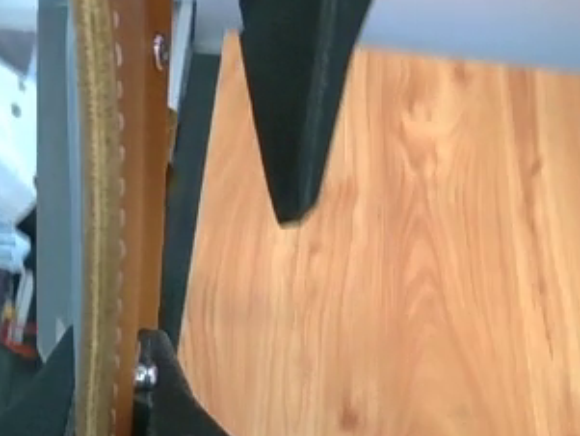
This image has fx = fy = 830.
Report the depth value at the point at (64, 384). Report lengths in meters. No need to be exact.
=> 0.11 meters
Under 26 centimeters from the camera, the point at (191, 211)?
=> No
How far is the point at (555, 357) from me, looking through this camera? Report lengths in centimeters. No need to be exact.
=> 59 centimeters
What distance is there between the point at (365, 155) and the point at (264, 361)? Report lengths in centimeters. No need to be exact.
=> 20 centimeters
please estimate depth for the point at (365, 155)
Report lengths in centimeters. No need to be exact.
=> 67 centimeters
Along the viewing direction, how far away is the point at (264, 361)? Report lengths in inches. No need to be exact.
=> 22 inches
